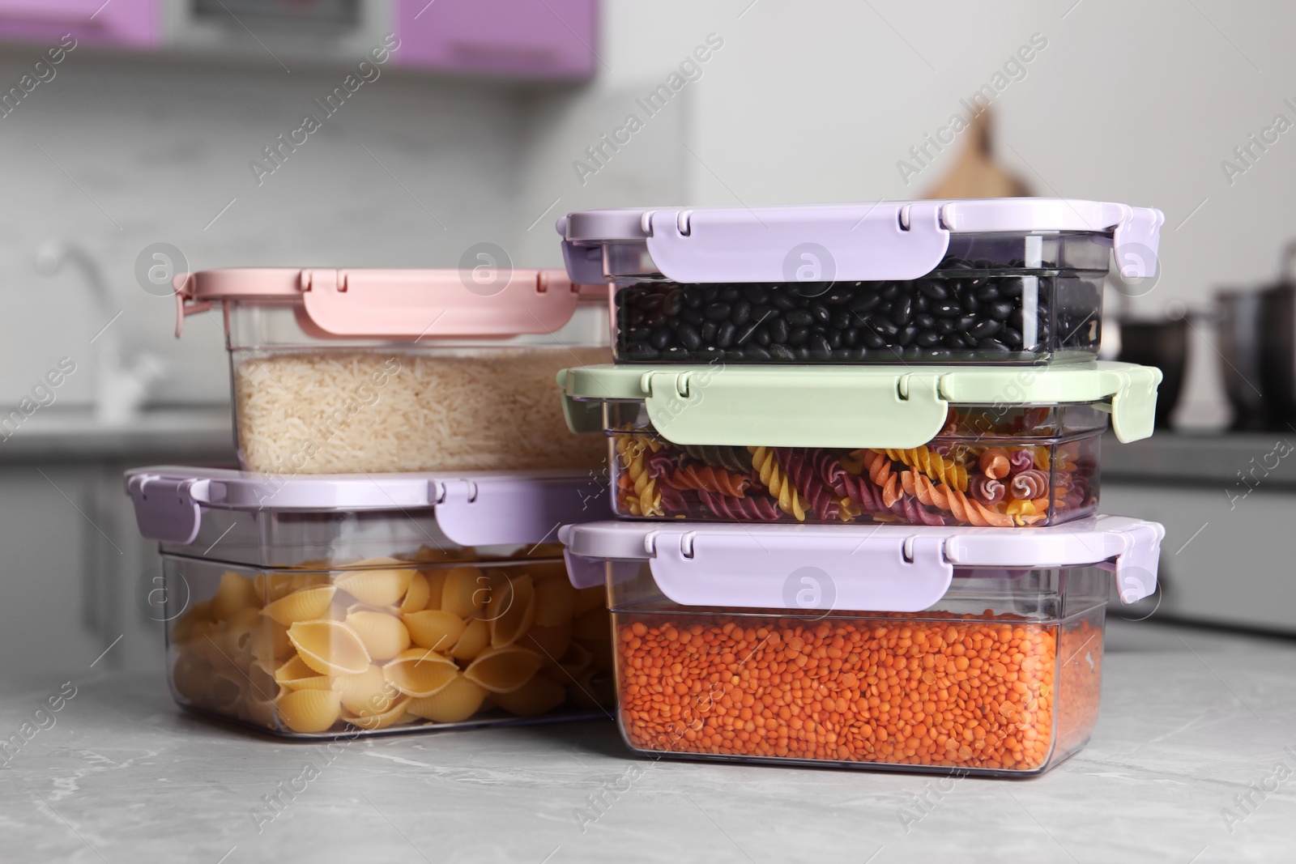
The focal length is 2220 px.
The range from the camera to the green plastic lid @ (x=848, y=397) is 77 cm.
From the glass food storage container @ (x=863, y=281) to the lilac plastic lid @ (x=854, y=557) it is 10 cm.
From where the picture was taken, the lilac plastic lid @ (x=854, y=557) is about 77 cm away.
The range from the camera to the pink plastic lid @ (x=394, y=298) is 87 cm.
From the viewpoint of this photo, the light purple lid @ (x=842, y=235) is 78 cm away.
